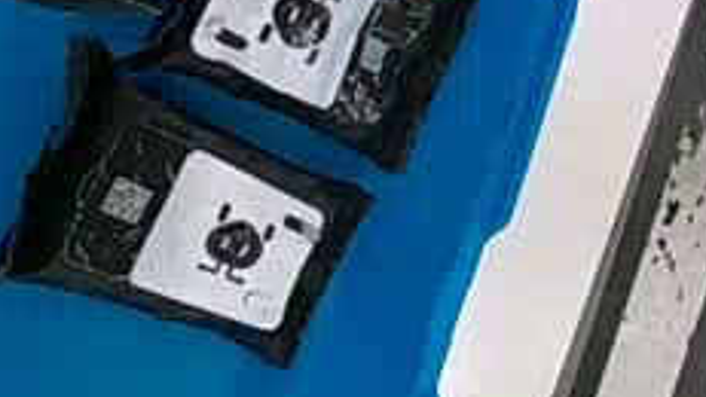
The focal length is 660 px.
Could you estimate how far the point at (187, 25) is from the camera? 9.2 in
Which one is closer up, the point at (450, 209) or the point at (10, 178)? The point at (10, 178)
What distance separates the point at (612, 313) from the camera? 68.5 in
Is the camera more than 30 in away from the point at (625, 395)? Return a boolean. True
